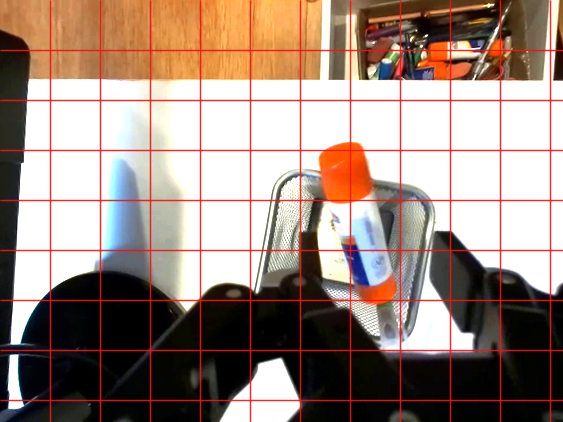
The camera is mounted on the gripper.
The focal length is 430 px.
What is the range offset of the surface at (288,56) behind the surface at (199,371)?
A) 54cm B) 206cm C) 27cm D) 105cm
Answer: D
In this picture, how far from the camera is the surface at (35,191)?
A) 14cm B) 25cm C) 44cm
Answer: C
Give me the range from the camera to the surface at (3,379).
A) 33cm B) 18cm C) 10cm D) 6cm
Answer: A
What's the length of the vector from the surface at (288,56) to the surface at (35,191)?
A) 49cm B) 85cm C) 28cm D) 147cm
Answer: B
